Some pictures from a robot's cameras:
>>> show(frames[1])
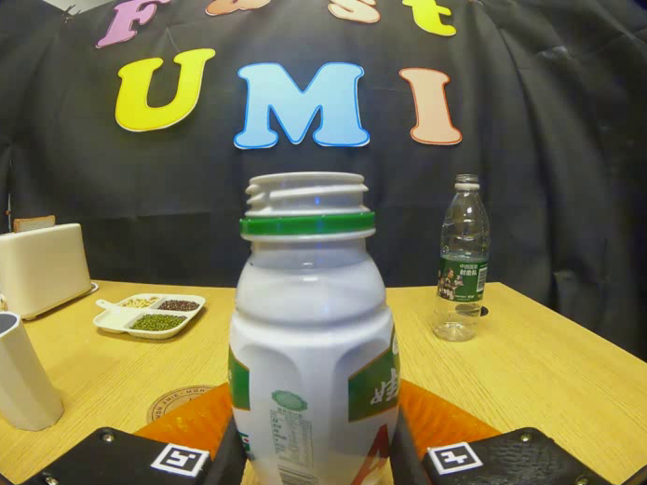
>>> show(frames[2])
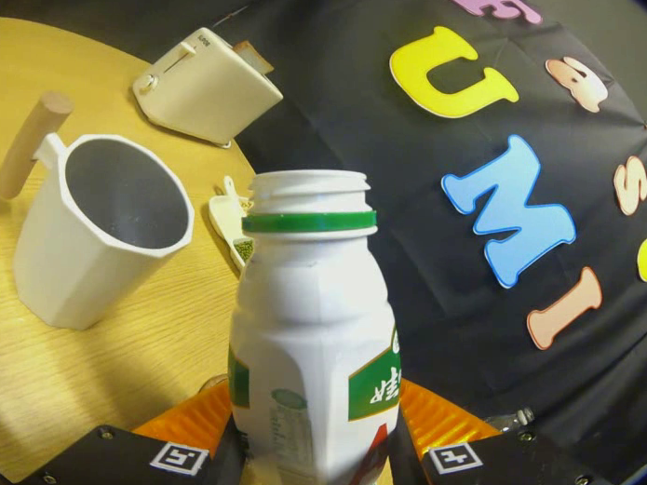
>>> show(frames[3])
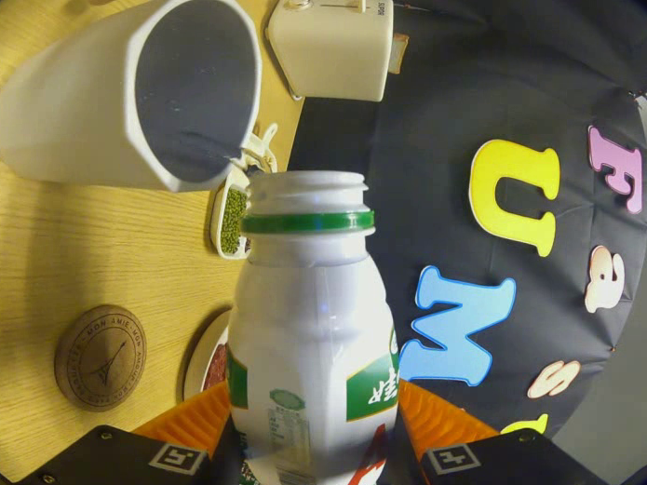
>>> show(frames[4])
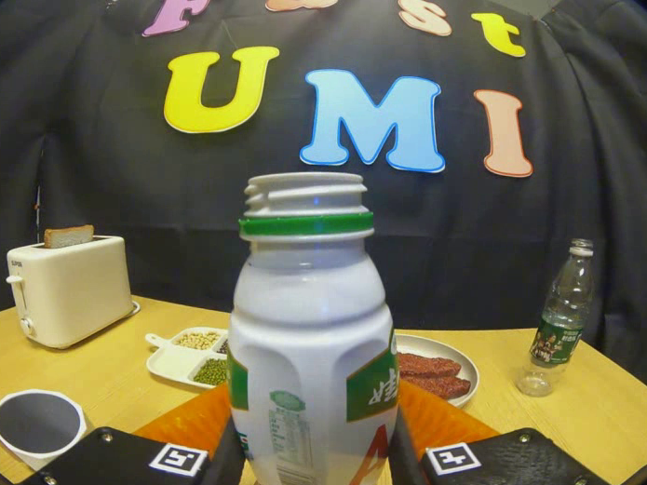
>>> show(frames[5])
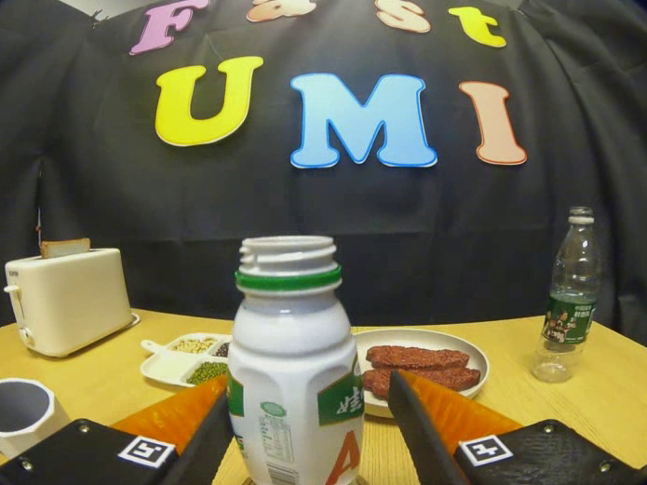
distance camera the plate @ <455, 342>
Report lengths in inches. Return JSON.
{"answer_in": 14.2}

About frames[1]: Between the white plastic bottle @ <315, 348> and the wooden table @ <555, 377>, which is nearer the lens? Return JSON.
{"answer": "white plastic bottle"}

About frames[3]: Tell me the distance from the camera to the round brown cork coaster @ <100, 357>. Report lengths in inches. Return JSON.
{"answer_in": 6.3}

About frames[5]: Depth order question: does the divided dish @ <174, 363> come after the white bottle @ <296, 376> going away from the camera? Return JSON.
{"answer": true}

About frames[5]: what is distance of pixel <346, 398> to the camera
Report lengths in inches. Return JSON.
{"answer_in": 3.8}

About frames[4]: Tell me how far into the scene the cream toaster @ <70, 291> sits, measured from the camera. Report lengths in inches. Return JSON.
{"answer_in": 13.4}

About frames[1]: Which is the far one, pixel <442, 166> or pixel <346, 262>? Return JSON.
{"answer": "pixel <442, 166>"}

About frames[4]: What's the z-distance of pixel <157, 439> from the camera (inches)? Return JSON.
{"answer_in": 2.7}

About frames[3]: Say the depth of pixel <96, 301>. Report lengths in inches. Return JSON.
{"answer_in": 6.3}

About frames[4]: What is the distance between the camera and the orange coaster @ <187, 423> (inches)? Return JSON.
{"answer_in": 3.3}

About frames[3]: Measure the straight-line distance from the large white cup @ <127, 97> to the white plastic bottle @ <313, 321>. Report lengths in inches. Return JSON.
{"answer_in": 3.0}

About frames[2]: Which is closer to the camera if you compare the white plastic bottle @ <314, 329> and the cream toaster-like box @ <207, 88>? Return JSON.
{"answer": "white plastic bottle"}

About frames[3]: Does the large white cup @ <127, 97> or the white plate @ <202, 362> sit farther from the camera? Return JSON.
{"answer": "white plate"}

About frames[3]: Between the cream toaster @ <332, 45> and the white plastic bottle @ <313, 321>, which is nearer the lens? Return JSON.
{"answer": "white plastic bottle"}

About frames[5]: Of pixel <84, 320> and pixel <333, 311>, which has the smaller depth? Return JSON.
{"answer": "pixel <333, 311>"}

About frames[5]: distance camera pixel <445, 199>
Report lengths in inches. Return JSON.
{"answer_in": 27.1}

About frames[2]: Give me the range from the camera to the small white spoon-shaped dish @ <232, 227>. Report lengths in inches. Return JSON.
{"answer_in": 14.9}

